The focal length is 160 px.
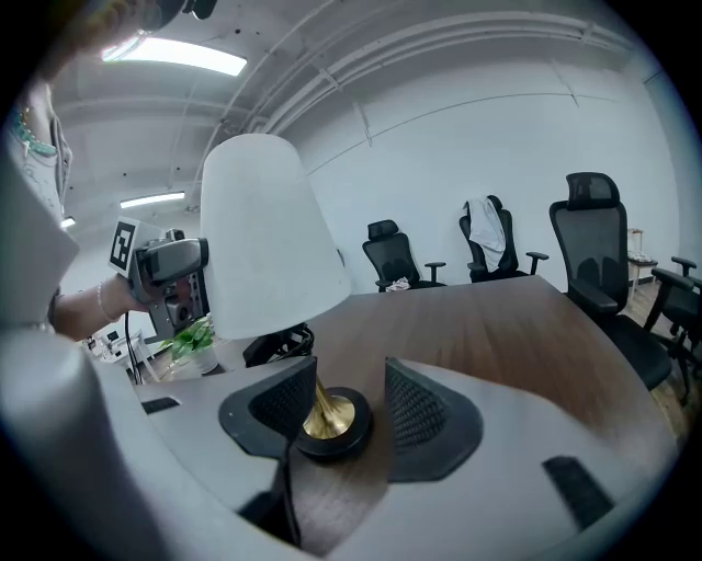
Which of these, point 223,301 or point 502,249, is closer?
point 223,301

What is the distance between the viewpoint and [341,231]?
85.02 inches

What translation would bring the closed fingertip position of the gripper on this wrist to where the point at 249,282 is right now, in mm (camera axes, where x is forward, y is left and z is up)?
(6, 68, 50)

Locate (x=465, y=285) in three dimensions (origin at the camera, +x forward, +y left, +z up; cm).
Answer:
(55.9, -44.2, -2.6)

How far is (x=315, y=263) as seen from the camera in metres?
0.14

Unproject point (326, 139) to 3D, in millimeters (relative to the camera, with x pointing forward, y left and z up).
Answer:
(1833, 317, 1873)

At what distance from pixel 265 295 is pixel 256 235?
0.05m

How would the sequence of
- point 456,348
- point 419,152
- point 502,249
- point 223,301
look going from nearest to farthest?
point 223,301 < point 456,348 < point 502,249 < point 419,152

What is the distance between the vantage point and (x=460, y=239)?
144.5cm

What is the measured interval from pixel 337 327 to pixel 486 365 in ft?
1.40

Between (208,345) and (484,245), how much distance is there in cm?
186.5

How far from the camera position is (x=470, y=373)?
22.7cm

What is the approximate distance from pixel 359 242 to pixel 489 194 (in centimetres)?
152.2

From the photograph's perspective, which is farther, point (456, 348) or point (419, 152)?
point (419, 152)

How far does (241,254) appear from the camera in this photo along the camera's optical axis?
11.3 centimetres

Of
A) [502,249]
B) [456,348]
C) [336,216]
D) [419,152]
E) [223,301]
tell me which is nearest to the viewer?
[223,301]

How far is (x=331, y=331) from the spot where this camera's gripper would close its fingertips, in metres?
0.43

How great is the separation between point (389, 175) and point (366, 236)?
74.9 centimetres

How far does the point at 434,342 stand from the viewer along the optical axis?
1.100 ft

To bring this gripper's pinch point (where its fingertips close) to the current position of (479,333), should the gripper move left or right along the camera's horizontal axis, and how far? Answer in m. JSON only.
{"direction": "right", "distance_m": 0.298}

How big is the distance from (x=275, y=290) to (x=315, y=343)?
0.41m

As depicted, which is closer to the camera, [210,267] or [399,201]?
[210,267]

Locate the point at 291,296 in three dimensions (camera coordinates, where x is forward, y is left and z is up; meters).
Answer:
(0.124, 0.045, -0.014)

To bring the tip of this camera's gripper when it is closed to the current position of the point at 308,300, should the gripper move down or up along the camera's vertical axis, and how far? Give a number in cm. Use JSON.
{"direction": "up", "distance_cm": 3.5}

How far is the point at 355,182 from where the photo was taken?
6.053ft

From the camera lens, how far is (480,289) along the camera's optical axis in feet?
1.59

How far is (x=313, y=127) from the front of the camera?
1.86m
